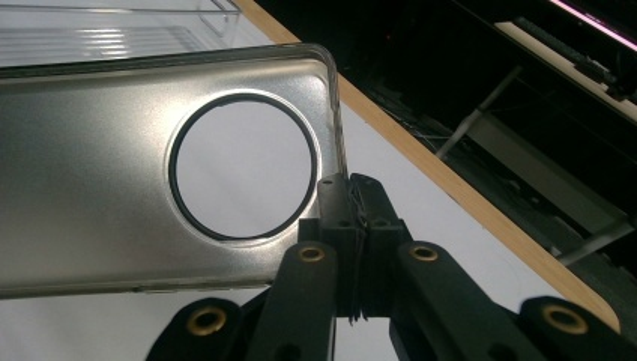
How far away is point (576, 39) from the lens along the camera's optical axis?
48.71 inches

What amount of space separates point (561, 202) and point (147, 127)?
1.813 metres

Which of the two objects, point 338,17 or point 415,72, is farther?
point 415,72

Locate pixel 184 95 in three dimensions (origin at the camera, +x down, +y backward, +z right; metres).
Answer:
(-0.024, -0.094, -0.038)

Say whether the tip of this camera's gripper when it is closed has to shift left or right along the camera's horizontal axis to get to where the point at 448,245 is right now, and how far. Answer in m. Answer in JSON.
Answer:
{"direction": "right", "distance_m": 0.129}

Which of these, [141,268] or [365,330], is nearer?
[141,268]

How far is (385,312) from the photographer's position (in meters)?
0.076

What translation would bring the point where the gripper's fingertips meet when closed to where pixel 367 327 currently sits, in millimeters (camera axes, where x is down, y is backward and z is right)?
(104, -133, 28)

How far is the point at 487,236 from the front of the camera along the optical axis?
0.382 m

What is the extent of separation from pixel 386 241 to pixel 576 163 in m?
1.982

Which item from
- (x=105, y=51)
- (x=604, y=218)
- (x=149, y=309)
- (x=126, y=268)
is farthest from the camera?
(x=604, y=218)

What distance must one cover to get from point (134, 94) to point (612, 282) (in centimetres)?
227.7

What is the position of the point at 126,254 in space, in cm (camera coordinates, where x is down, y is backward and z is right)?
(2.4, -10.5, -6.2)

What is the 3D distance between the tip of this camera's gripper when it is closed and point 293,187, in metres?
0.199

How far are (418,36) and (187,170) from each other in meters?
1.885

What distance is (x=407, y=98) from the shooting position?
208.7 centimetres

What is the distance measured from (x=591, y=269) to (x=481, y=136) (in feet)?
2.957

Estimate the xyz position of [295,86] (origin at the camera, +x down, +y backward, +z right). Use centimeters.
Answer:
(-2.7, -9.5, -0.7)

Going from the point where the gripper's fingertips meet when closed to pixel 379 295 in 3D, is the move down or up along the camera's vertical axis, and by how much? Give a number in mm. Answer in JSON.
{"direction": "down", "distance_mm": 20}

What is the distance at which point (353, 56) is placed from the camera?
155.9 centimetres

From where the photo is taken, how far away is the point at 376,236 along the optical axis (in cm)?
7.5

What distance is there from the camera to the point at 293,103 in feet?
0.316

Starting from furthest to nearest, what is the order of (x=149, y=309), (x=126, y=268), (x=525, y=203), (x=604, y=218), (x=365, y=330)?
1. (x=525, y=203)
2. (x=604, y=218)
3. (x=365, y=330)
4. (x=149, y=309)
5. (x=126, y=268)

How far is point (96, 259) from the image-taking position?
104 mm

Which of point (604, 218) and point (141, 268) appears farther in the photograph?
point (604, 218)

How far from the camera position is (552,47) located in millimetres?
1156

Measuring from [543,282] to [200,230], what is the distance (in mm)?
402
